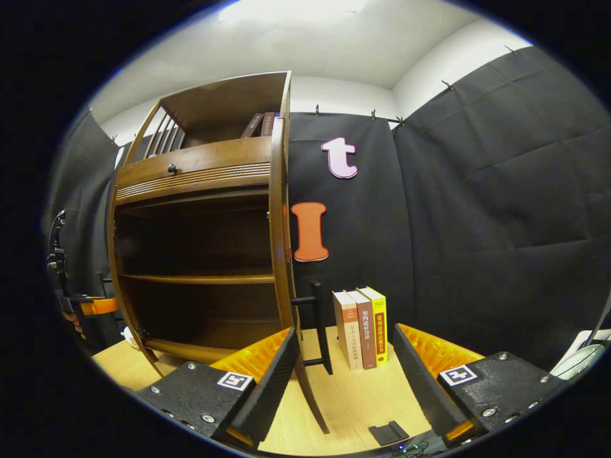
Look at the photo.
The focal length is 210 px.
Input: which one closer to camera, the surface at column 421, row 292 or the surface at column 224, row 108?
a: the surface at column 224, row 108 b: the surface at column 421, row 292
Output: a
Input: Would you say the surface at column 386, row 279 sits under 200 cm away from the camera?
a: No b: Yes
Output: b
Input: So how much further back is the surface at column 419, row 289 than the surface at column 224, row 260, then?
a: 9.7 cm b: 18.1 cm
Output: b
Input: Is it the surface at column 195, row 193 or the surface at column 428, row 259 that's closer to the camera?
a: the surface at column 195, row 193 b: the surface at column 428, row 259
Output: a
